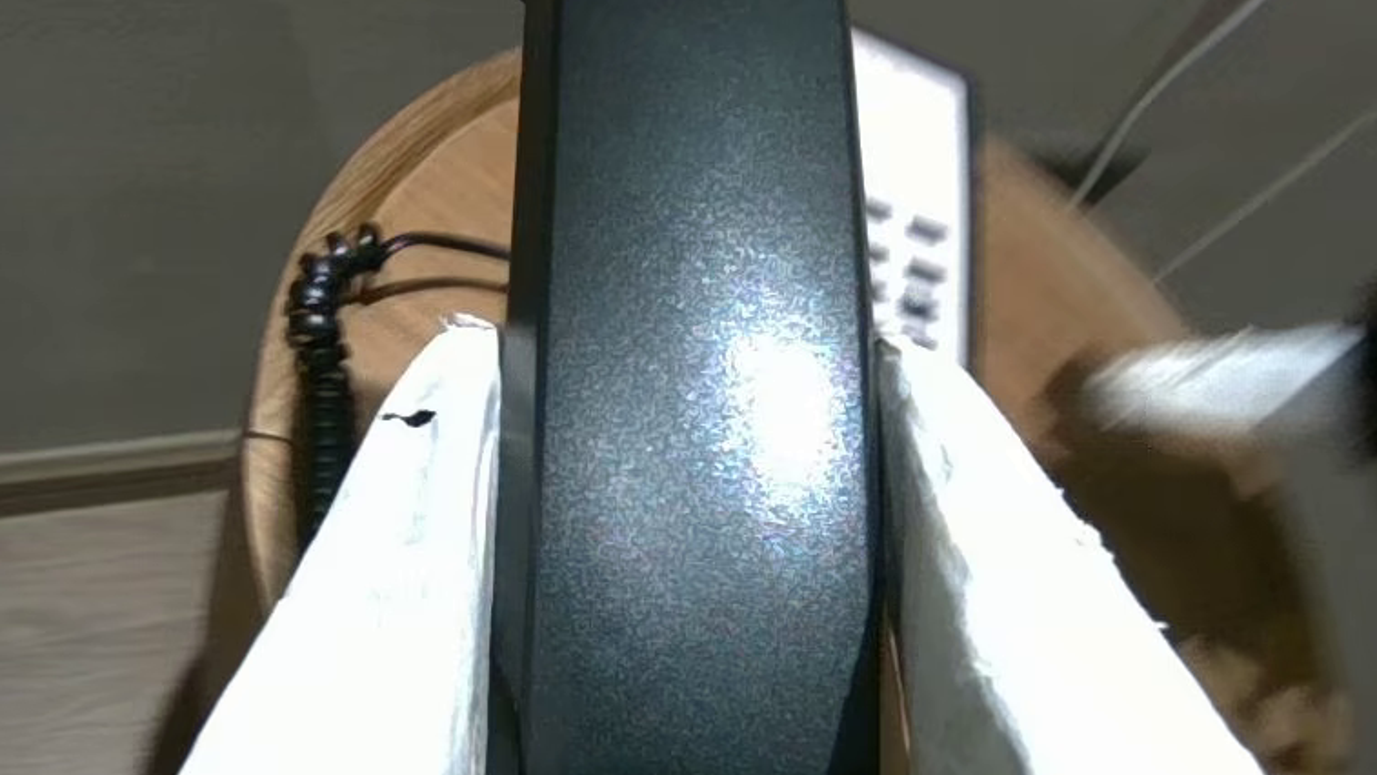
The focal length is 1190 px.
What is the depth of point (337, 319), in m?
0.357
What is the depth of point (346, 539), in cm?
9.9
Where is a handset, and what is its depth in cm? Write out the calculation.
Pixel: (679, 519)
Opposite edges: (510, 388), (868, 388)
Apparent span = 868 - 510 = 358 px
Actual span ≈ 3.5 cm
Depth = focal length × actual span / apparent span = 1190 × 3.5 / 358 = 11.6 cm
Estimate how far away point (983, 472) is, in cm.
10.4
